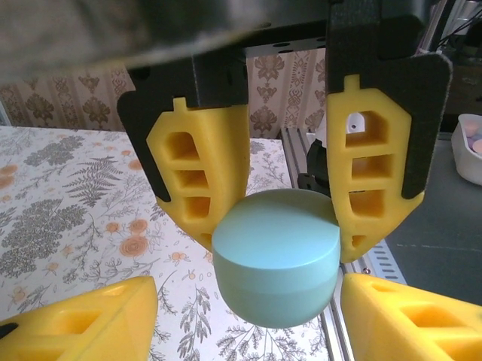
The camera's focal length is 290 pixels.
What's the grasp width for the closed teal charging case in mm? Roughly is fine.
36 millimeters

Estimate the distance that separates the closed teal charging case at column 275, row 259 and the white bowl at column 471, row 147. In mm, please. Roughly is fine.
784 millimeters

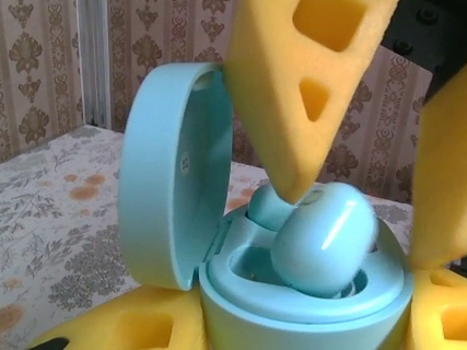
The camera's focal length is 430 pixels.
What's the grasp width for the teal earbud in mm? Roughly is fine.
14 millimeters

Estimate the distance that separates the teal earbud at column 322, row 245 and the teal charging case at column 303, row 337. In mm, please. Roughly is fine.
14 millimeters

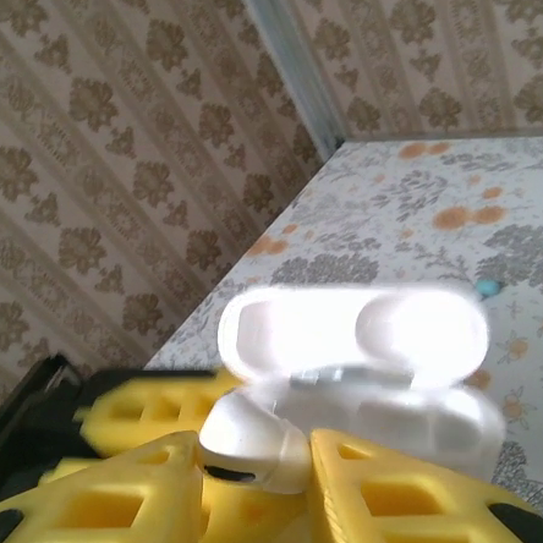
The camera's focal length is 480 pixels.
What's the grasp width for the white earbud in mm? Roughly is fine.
13 millimeters

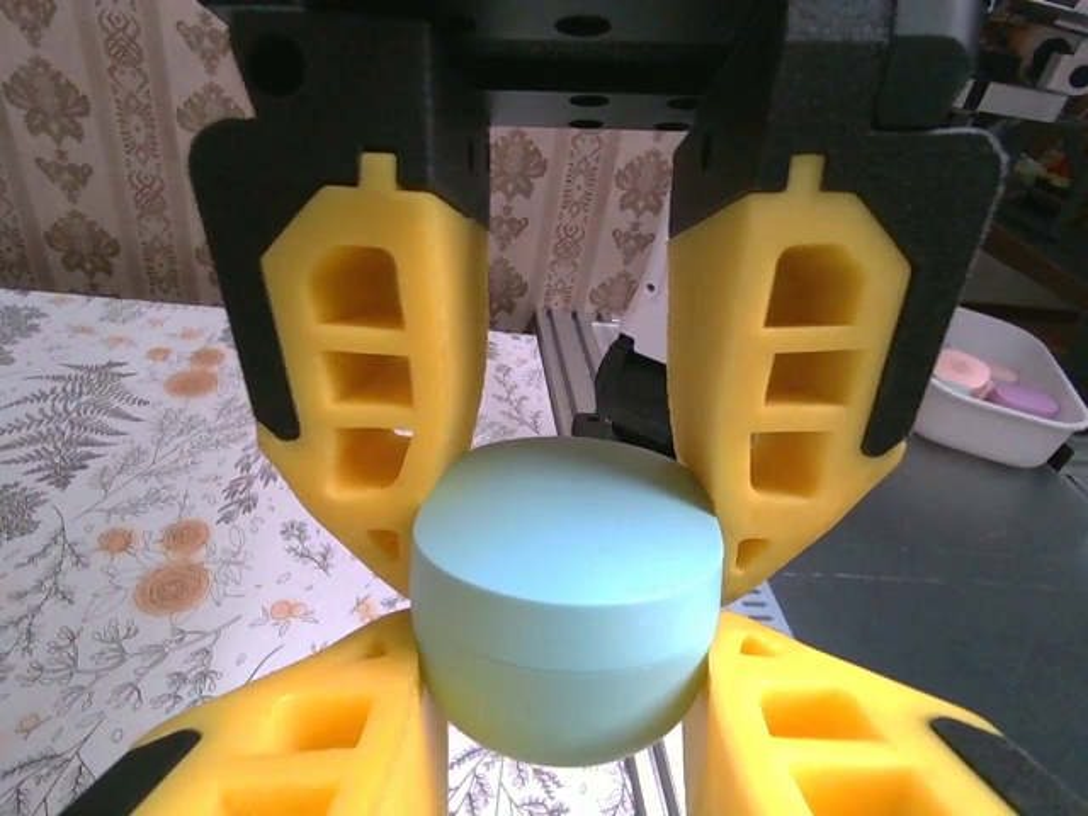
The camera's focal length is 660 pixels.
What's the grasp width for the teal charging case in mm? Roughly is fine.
35 millimeters

